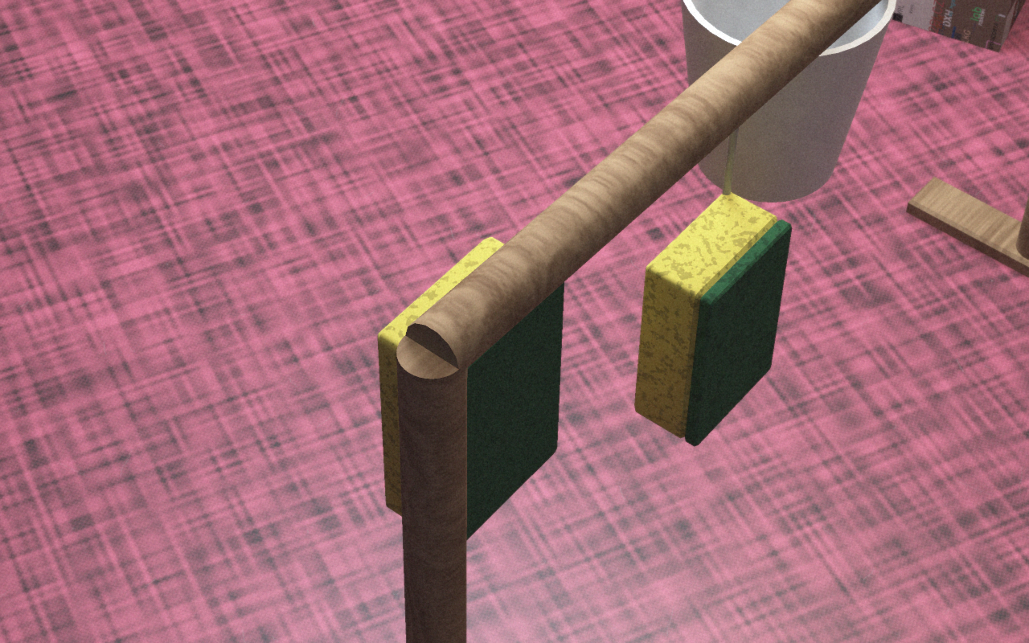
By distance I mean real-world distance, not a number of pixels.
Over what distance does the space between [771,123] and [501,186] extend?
1.506 ft

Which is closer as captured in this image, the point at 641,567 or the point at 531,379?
the point at 531,379

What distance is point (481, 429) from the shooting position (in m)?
0.80

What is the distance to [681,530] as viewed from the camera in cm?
117.4

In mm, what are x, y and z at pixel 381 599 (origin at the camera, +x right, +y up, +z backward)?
(-69, -144, -1140)

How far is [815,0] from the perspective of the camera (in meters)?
0.86

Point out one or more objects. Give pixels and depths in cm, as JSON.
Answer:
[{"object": "sponge", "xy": [711, 317], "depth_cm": 84.7}]

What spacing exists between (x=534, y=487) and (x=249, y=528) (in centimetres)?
15.4

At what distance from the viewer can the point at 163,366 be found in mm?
1247

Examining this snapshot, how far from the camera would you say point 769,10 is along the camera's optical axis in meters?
0.96

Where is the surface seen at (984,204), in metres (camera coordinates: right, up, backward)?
(0.284, 0.071, -1.330)

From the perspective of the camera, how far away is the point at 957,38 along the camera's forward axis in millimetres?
1451

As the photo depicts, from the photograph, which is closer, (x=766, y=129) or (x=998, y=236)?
(x=766, y=129)

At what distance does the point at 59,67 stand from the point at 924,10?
1.857 ft

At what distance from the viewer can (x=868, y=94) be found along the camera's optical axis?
1.42 metres

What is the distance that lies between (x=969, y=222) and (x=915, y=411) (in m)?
0.15

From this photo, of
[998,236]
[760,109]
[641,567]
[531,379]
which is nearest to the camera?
[531,379]

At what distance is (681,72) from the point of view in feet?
4.68
